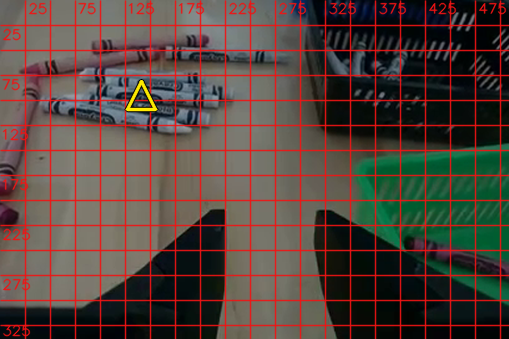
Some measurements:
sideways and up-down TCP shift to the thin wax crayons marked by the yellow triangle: Left: 7 centimeters, up: 1 centimeter
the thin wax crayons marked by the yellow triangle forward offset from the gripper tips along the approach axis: 16 centimeters
